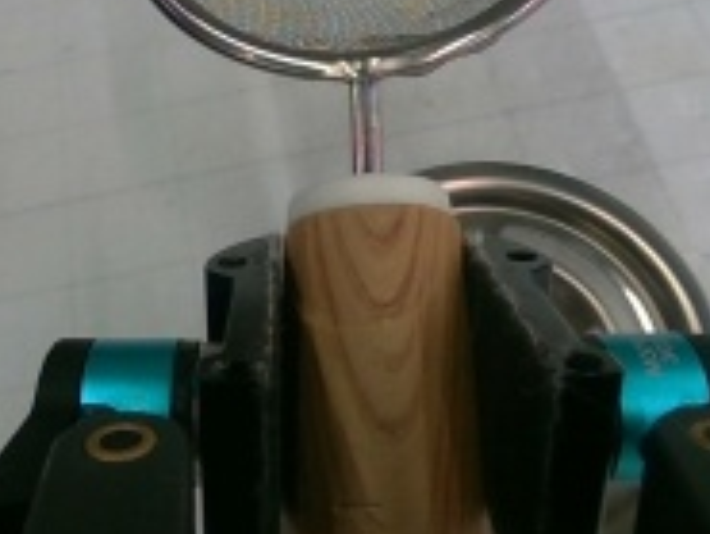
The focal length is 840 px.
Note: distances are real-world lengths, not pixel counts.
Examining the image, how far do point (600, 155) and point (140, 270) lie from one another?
0.096m

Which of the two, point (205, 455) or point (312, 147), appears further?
point (312, 147)

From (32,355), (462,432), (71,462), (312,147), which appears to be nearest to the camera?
(71,462)

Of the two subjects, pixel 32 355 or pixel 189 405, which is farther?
pixel 32 355

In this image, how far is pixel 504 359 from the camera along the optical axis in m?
0.080

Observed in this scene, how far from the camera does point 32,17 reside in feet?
0.652

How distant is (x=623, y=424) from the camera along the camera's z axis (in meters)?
0.072

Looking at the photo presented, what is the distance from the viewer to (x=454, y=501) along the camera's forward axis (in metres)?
0.079

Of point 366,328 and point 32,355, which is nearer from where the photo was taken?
point 366,328

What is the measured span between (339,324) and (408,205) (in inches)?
0.58

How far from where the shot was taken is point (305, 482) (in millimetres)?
80

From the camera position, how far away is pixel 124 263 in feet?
0.545

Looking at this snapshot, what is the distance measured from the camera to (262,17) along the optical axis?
104 mm

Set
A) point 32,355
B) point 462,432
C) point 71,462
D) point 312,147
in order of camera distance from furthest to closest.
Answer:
1. point 312,147
2. point 32,355
3. point 462,432
4. point 71,462

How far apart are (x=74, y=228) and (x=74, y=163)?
0.055 feet

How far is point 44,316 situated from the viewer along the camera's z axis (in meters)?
0.161

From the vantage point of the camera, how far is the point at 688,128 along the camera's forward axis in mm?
177

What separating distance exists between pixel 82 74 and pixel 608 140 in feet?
0.385

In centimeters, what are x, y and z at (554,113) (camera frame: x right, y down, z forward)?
(4.1, -3.2, 18.0)

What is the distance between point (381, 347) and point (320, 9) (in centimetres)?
4.7

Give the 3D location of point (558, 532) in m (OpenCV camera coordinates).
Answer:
(0.017, 0.022, 0.071)

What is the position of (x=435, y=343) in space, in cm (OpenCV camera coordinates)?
(0.8, 0.8, 8.4)
